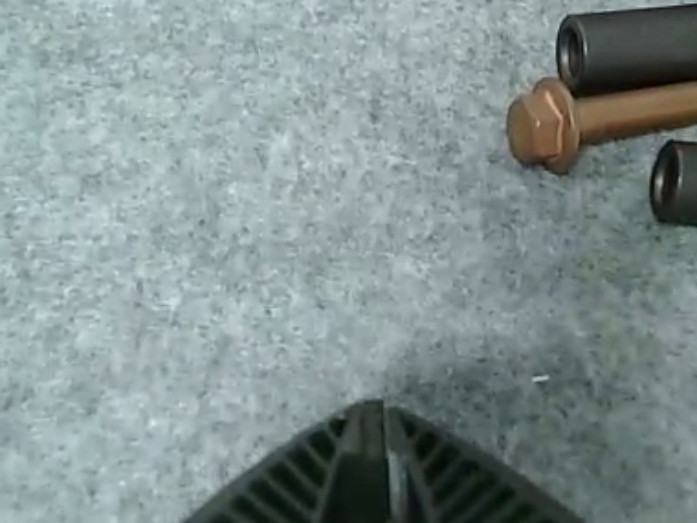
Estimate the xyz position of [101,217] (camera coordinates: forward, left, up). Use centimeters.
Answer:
(17.9, 5.1, 0.9)

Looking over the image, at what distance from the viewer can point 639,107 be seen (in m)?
0.180

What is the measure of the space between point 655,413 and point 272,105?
0.352 feet

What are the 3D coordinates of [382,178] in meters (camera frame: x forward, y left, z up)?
(0.184, -0.008, 0.018)

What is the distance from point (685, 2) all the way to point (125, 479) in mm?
172

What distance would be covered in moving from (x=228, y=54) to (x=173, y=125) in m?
0.022

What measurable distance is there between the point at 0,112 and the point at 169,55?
0.124 ft

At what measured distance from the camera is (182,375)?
16.6 cm

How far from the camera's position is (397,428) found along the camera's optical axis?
122mm

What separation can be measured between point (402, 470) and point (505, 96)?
0.108 metres

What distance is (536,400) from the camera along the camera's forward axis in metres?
0.164

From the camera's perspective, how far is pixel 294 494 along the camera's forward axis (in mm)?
112

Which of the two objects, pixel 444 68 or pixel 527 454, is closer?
pixel 527 454

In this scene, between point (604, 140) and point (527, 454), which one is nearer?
point (527, 454)

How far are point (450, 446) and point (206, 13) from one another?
128 millimetres

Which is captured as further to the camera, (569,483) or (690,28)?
(690,28)

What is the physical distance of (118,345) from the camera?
0.169m

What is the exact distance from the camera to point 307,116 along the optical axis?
190mm

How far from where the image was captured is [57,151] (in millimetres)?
185

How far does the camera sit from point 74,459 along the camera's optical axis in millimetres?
160

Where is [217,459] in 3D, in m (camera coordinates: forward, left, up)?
(0.160, 0.025, -0.038)
